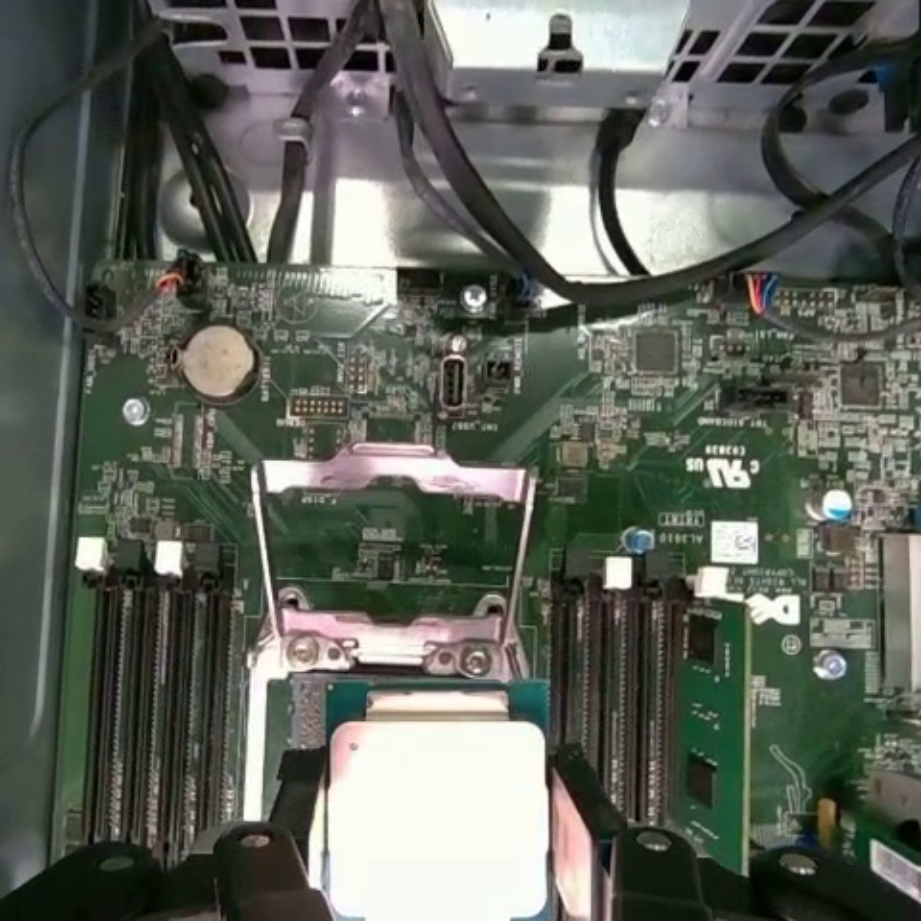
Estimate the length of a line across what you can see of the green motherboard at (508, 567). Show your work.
True size ≈ 22.0 cm
Endpoints: (74, 560), (903, 574)
Apparent size = √((903 - 74)² + (574 - 560)²) = 829 px
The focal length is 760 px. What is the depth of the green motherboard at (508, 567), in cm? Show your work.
Depth = focal length · true size / apparent size = 760 · 22.0 / 829 = 20.2 cm
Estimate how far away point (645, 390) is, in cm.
21.5
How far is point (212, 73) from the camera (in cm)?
23.2
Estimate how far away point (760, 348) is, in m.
0.215
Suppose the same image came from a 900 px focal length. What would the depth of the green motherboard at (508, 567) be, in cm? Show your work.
Depth = focal length · true size / apparent size = 900 · 22.0 / 829 = 23.9 cm
